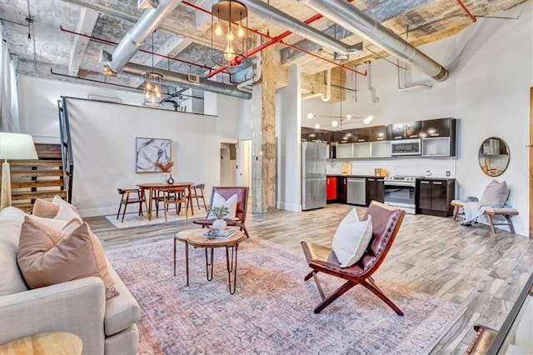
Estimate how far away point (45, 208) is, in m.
2.457
